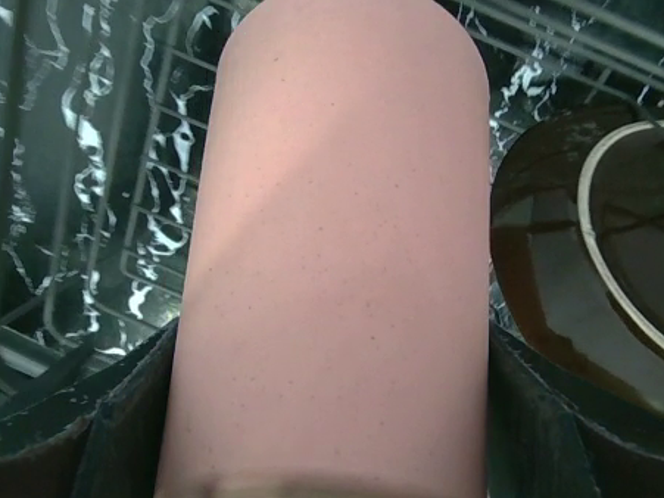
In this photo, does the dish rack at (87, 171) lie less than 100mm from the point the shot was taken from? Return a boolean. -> False
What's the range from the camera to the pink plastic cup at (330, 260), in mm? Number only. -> 104
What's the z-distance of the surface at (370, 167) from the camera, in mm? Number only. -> 113
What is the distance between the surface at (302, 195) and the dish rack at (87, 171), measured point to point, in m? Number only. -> 0.281
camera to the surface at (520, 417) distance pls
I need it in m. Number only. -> 0.096
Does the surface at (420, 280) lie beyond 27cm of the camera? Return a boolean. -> False
